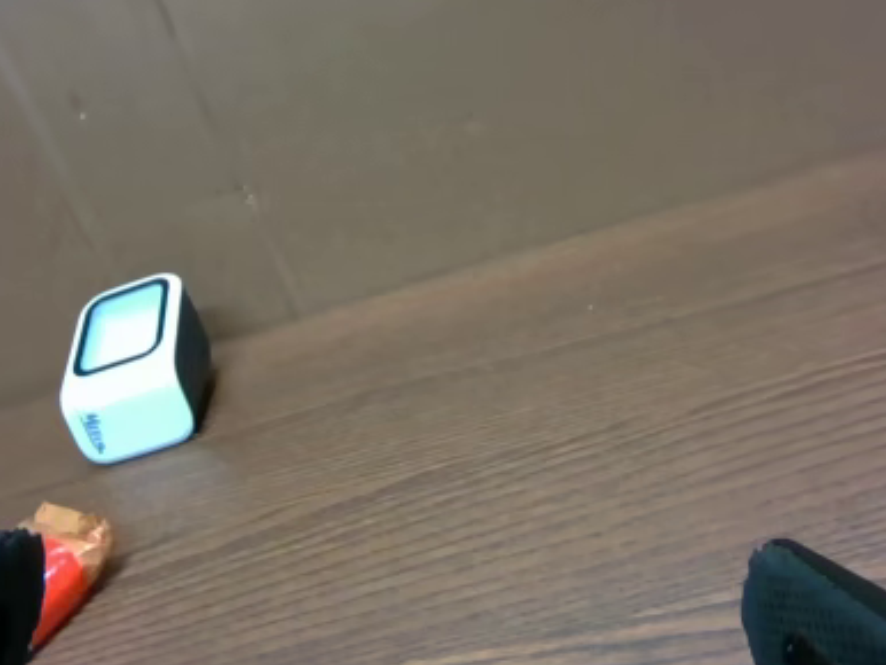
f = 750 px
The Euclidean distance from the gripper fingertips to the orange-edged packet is 15.9 inches.
